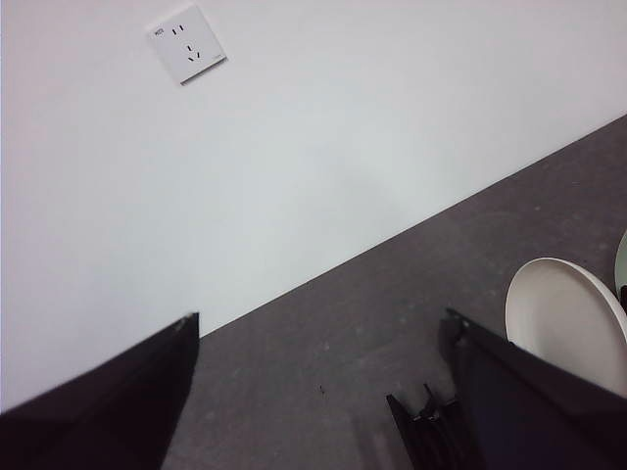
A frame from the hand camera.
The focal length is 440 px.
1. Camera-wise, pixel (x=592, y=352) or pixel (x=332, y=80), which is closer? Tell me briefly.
It's pixel (x=592, y=352).
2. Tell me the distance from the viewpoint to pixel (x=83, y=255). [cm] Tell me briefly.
That's 82.6 centimeters.
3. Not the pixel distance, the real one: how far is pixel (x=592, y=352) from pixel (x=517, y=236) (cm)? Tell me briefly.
34.9 centimeters
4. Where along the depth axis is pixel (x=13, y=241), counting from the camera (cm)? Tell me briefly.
Depth: 78.6 centimeters.
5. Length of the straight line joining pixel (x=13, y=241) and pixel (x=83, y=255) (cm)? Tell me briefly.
I get 11.4 centimeters.
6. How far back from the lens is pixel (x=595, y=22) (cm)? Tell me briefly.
Estimated at 81.1 centimeters.
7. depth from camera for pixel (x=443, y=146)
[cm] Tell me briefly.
87.3 centimeters.
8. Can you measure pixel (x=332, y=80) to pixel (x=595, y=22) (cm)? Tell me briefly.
49.4 centimeters or so.
